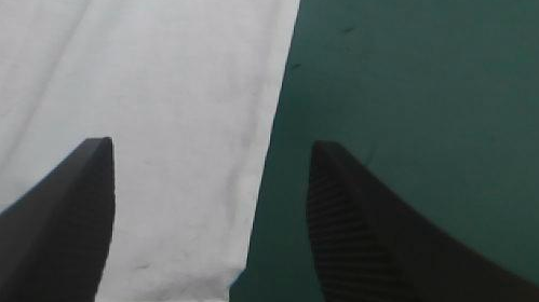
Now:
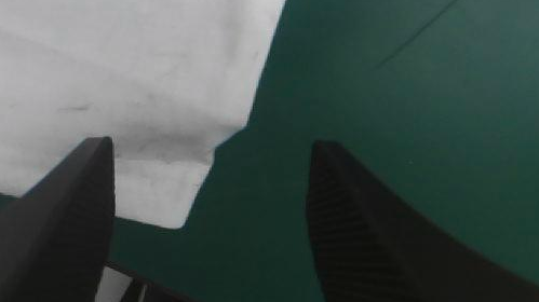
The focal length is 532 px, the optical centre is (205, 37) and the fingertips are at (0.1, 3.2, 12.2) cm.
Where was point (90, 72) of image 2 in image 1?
[148, 242]
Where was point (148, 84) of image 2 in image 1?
[183, 246]
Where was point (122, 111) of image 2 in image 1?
[169, 266]
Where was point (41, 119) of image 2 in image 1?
[120, 276]
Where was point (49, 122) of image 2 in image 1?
[126, 277]
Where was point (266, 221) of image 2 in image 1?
out of view
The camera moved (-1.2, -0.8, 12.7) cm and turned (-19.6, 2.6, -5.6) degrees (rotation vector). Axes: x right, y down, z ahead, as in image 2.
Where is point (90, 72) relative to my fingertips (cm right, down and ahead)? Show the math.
In image 1: (148, 242)
Lens distortion: small
Without the rotation = (148, 242) rotated by (19.6, -2.6, 5.6) degrees = (118, 44)
Disparity in x = 118 - 90 = 28 px
Pixels from centre = 118 - 205 = -87 px
Depth = (focal length * move right - pixels from centre * move ahead) / disparity = (532 * (-1.2) - (-87) * 12.7) / 28 = (-638.4 - (-1104.9)) / 28 = 466.5 / 28 = 16.7 cm
Right of the camera = (x - centre x) * depth / focal length = (90 - 205) * 16.7 / 532 = -3.6 cm
Down from the camera = (y - centre y) * depth / focal length = (72 - 37) * 16.7 / 532 = 1.1 cm
From the fingertips = (right, down, depth) - fingertips = (-3.6, 1.1, 16.7) - (0.1, 3.2, 12.2) = (-3.7, -2.1, 4.5) cm
Between the fingers? no
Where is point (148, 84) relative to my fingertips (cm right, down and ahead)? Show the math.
In image 1: (183, 246)
Lens distortion: small, but the point shifts too little to triangulate reliably
Estimated depth ≈ 16.8 cm
Right of the camera = (x - centre x) * depth / focal length = (148 - 205) * 16.8 / 532 = -1.8 cm
Down from the camera = (y - centre y) * depth / focal length = (84 - 37) * 16.8 / 532 = 1.5 cm
From the fingertips = (right, down, depth) - fingertips = (-1.8, 1.5, 16.8) - (0.1, 3.2, 12.2) = (-1.9, -1.7, 4.6) cm
Between the fingers? no
